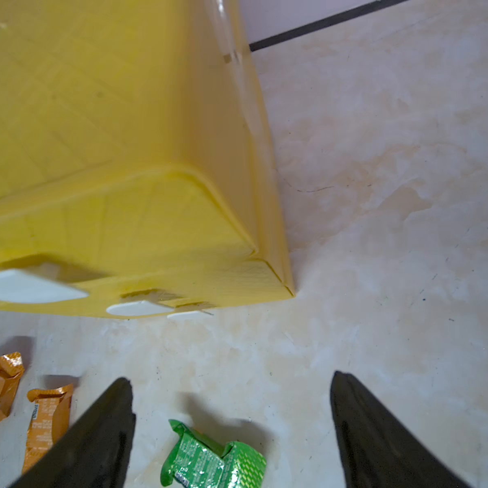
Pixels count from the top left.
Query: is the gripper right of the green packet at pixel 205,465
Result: Yep.
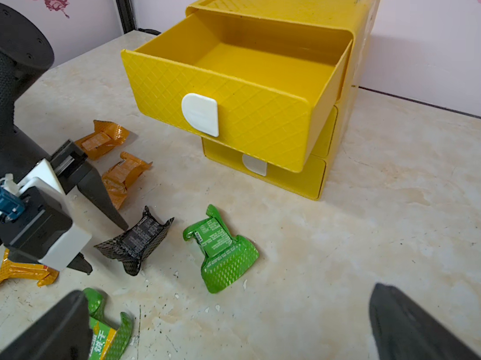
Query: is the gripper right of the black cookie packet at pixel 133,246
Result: Yep.
